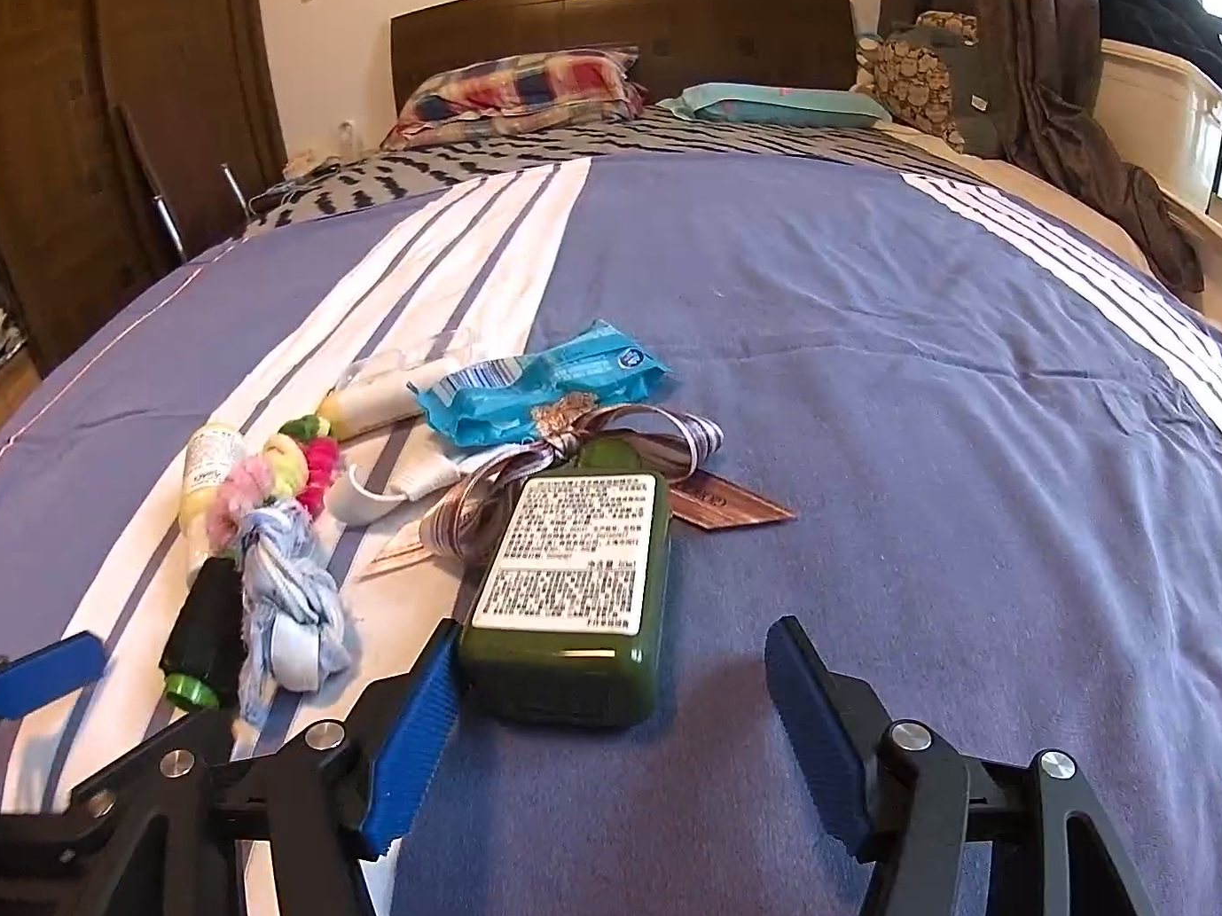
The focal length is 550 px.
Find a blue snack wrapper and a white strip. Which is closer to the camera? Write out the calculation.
Blue snack wrapper: at (483, 404), depth ~ 18.7 cm
White strip: at (395, 608), depth ~ 14.6 cm
Comparison: 14.6 < 18.7
Answer: white strip
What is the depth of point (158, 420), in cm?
26.6
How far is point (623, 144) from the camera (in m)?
0.801
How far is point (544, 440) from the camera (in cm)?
16.7
